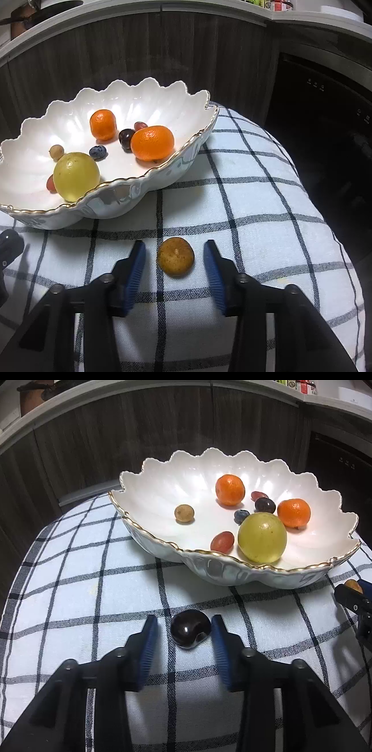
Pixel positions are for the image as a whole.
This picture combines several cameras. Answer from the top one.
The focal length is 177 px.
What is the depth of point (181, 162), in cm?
11.9
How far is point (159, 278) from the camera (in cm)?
11.9
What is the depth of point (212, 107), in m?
0.153
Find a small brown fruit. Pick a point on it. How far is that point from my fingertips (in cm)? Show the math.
Where the fingertips would meet: pixel (176, 246), depth ~ 12.9 cm
Small brown fruit: pixel (175, 257), depth ~ 10.7 cm
Ahead = object depth - fingertip depth = 10.7 - 12.9 = -2.2 cm
Right of the fingertips ~ 0.0 cm
Down from the fingertips ~ 0.1 cm
Straight-line distance = sqrt(ahead**2 + right**2 + down**2) = sqrt((-2.2)**2 + 0.0**2 + 0.1**2) = 2.2 cm
